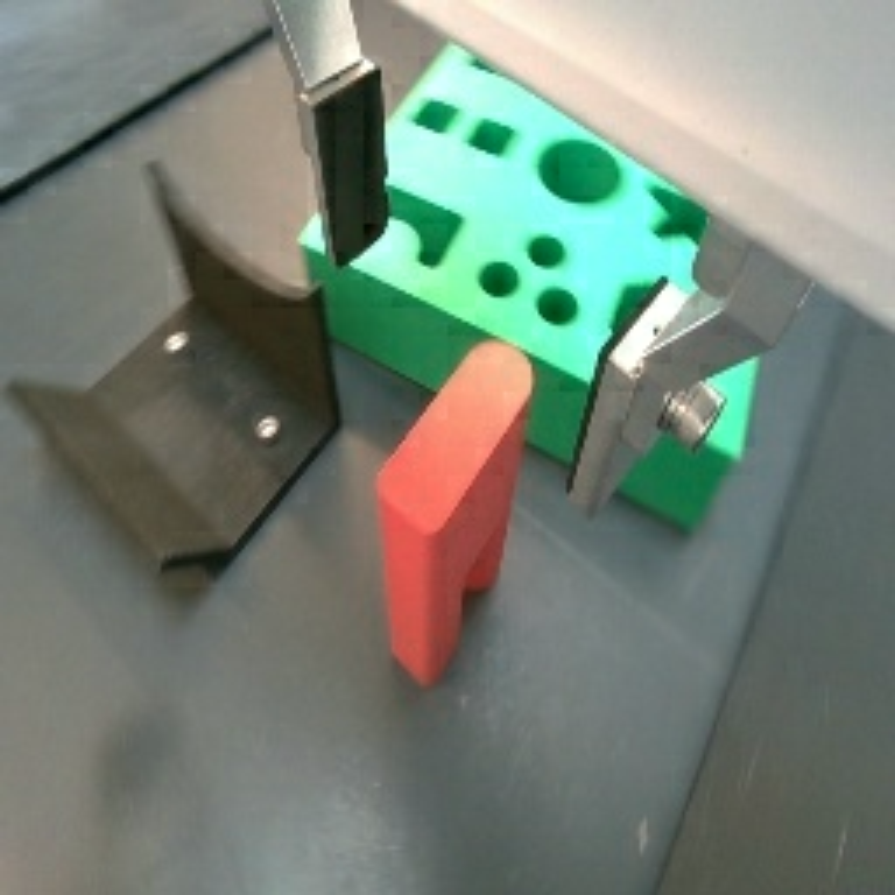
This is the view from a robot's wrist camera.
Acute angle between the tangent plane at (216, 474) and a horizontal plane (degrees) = 0
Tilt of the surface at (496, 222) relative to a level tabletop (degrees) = 0
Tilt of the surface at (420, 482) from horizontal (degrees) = 1
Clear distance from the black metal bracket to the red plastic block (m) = 0.081
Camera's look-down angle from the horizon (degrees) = 54
